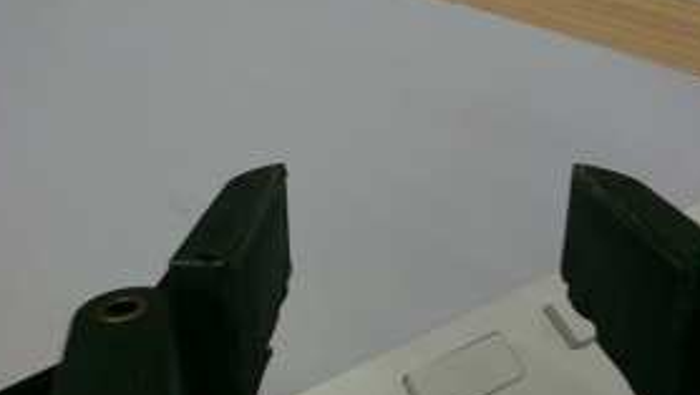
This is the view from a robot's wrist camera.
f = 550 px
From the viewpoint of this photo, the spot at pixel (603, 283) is 89mm away.
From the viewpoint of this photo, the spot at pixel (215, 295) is 70mm away.
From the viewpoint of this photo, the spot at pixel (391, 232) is 203mm away.
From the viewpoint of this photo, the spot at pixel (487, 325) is 152mm away.
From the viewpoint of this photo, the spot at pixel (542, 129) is 225mm away.
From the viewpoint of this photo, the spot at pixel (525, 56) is 253mm away.
